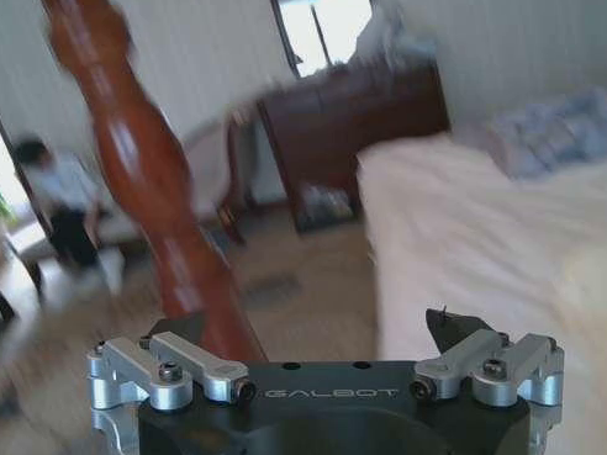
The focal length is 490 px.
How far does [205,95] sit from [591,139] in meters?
2.933

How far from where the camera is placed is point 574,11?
3236 mm

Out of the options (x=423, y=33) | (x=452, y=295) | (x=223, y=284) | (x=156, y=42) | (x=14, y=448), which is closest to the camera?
(x=223, y=284)

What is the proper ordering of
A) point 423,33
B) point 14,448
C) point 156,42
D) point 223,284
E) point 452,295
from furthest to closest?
point 156,42
point 423,33
point 14,448
point 452,295
point 223,284

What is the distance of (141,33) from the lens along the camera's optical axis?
3.438 m

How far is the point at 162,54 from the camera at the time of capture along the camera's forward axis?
3.488 metres

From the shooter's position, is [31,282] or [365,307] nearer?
[365,307]

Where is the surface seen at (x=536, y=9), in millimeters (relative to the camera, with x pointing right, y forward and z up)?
(1572, 3248, 1477)

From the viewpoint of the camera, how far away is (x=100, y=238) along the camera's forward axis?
10.587ft

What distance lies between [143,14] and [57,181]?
134.6 centimetres

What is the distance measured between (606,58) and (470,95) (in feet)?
3.024

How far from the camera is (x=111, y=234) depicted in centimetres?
327.2

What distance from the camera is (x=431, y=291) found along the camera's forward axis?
27.42 inches

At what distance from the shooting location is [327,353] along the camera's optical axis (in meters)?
1.711

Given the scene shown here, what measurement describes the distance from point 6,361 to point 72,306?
0.497m

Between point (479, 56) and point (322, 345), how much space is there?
2.571 m

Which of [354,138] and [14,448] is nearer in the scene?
[14,448]

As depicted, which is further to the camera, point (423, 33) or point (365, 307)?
point (423, 33)

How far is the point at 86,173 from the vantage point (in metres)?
3.203

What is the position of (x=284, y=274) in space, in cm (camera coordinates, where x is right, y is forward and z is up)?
(-9.4, 240.2, -23.0)

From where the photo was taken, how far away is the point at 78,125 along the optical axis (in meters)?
3.709

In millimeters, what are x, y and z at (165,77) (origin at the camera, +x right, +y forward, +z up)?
(-1022, 3542, 1119)

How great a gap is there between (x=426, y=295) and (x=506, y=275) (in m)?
0.117
